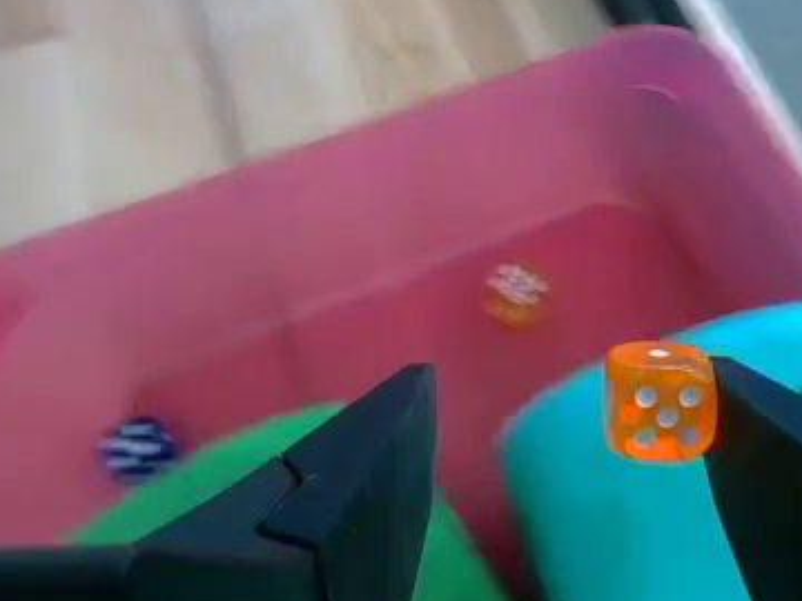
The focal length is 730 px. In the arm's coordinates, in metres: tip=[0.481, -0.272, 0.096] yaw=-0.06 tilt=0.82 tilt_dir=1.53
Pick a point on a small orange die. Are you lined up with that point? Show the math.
Small orange die: pixel (662, 412)
Spot straight below the gripper: (582, 405)
Offset right in the picture: about 0.010 m
Offset up in the picture: about -0.004 m
Picture right, in the arm's axes = (cos(yaw), sin(yaw)) = (cos(-0.06), sin(-0.06)) = (0.998, -0.060)
Picture up, in the arm's axes = (-sin(yaw), cos(yaw)) = (0.060, 0.998)
Move = offset right * picture right + offset up * picture up = 0.010 * (0.998, -0.060) + (-0.004) * (0.060, 0.998) = (0.010, -0.005) m
Goal = tip + move = (0.481, -0.272) + (0.010, -0.005) = (0.491, -0.277) m
Distance to move = sqrt(0.010^2 + (-0.005)^2) = 0.011 m
Lined up (within 0.02 m)? 0.011 < 0.02, so yes
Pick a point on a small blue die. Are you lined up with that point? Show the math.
Small blue die: pixel (139, 448)
Spot straight below the gripper: (582, 405)
Offset right in the picture: about -0.109 m
Offset up in the picture: about 0.011 m (as if seen from straight overhead; perspective puts the point's pixel below the landing spot)
Picture right, in the arm's axes = (cos(yaw), sin(yaw)) = (cos(-0.06), sin(-0.06)) = (0.998, -0.060)
Picture up, in the arm's axes = (-sin(yaw), cos(yaw)) = (0.060, 0.998)
Move = offset right * picture right + offset up * picture up = -0.109 * (0.998, -0.060) + 0.011 * (0.060, 0.998) = (-0.108, 0.018) m
Goal = tip + move = (0.481, -0.272) + (-0.108, 0.018) = (0.373, -0.254) m
Distance to move = sqrt((-0.108)^2 + 0.018^2) = 0.109 m
Lined up (within 0.02 m)? 0.109 >= 0.02, so no
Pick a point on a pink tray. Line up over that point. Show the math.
Pink tray: pixel (221, 306)
Spot straight below the gripper: (582, 405)
Offset right in the picture: about -0.090 m
Offset up in the picture: about 0.048 m
Picture right, in the arm's axes = (cos(yaw), sin(yaw)) = (cos(-0.06), sin(-0.06)) = (0.998, -0.060)
Picture up, in the arm's axes = (-sin(yaw), cos(yaw)) = (0.060, 0.998)
Move = offset right * picture right + offset up * picture up = -0.090 * (0.998, -0.060) + 0.048 * (0.060, 0.998) = (-0.087, 0.053) m
Goal = tip + move = (0.481, -0.272) + (-0.087, 0.053) = (0.394, -0.219) m
Distance to move = sqrt((-0.087)^2 + 0.053^2) = 0.102 m
Lined up already (within 0.02 m)? 0.102 >= 0.02, so no
